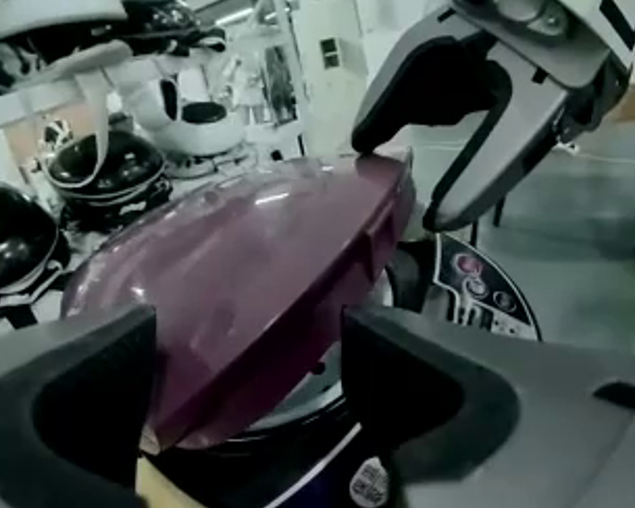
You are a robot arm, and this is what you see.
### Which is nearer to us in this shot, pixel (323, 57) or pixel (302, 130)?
Pixel (302, 130).

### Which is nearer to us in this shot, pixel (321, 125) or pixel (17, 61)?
Pixel (17, 61).

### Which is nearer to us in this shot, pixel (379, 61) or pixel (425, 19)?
Pixel (425, 19).

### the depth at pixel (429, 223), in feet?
0.5 feet.

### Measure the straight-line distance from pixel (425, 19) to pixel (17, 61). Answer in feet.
2.4 feet.

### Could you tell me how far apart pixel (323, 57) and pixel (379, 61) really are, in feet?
2.5 feet.

